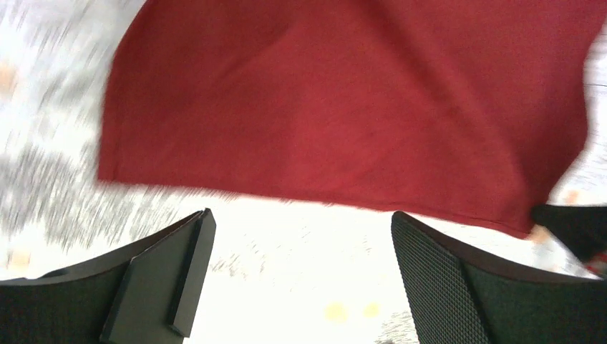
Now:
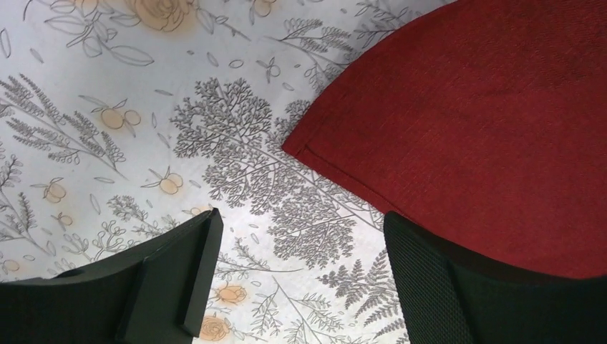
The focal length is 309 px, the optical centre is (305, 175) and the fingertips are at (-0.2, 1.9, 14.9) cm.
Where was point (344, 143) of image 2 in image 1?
[149, 152]
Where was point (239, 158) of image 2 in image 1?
[67, 207]
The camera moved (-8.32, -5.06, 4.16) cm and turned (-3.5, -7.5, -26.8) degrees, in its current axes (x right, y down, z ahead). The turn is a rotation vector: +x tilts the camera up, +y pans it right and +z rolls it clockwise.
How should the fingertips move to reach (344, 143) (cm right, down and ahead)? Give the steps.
Same point in image 1: (149, 152)
Lens distortion: small
With the camera's turn undone = (149, 152) rotated by (3.5, 7.5, 26.8) degrees = (224, 79)
Disparity in x = 224 - 344 = -120 px
Pixels from centre = 224 - 305 = -81 px
Depth = (focal length × move right - pixels from centre × move ahead) / disparity = (309 × (-8.32) - (-81) × 4.16) / (-120) = (-2570.88 - (-336.96)) / (-120) = -2233.92 / (-120) = 18.6 cm
Right of the camera = (x - centre x) × depth / focal length = (344 - 305) × 18.6 / 309 = 2.3 cm
Down from the camera = (y - centre y) × depth / focal length = (143 - 175) × 18.6 / 309 = -1.9 cm
Offset = (right, down, depth) - fingertips = (2.3, -1.9, 18.6) - (-0.2, 1.9, 14.9) = (2.5, -3.8, 3.7) cm
Is that point where the fingertips would close? no
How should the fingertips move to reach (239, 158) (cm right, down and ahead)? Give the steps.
Same point in image 1: (67, 207)
Lens distortion: small
With the camera's turn undone = (67, 207) rotated by (3.5, 7.5, 26.8) degrees = (138, 94)
Disparity in x = 138 - 239 = -101 px
Pixels from centre = 138 - 305 = -167 px
Depth = (focal length × move right - pixels from centre × move ahead) / disparity = (309 × (-8.32) - (-167) × 4.16) / (-101) = (-2570.88 - (-694.72)) / (-101) = -1876.16 / (-101) = 18.6 cm
Right of the camera = (x - centre x) × depth / focal length = (239 - 305) × 18.6 / 309 = -4.0 cm
Down from the camera = (y - centre y) × depth / focal length = (158 - 175) × 18.6 / 309 = -1.0 cm
Offset = (right, down, depth) - fingertips = (-4.0, -1.0, 18.6) - (-0.2, 1.9, 14.9) = (-3.8, -2.9, 3.7) cm
Is that point where the fingertips would close? no
